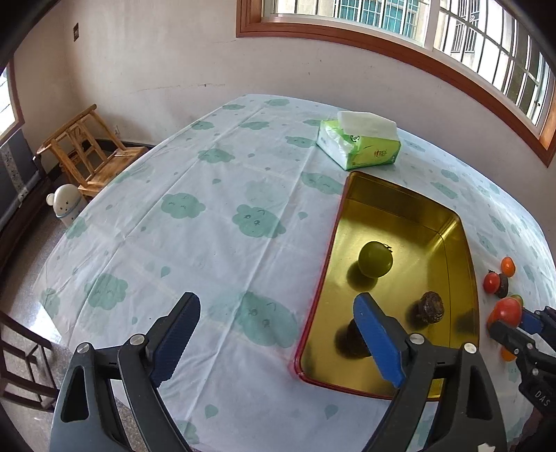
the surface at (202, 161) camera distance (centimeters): 32.7
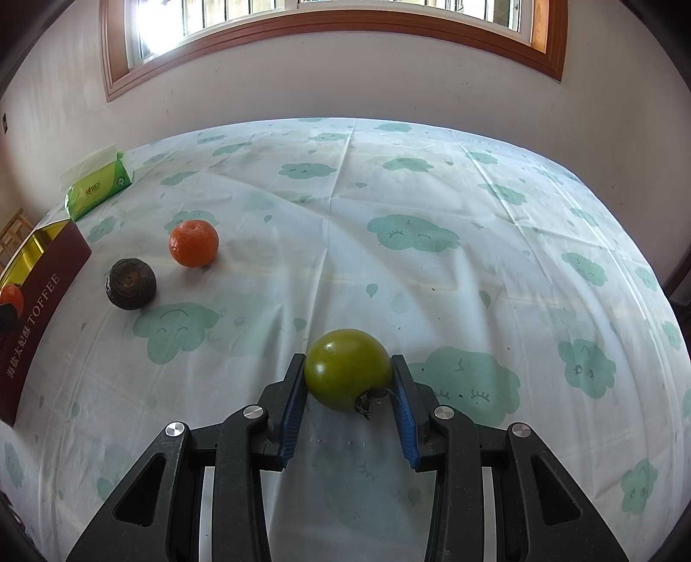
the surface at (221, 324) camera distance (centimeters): 14.4
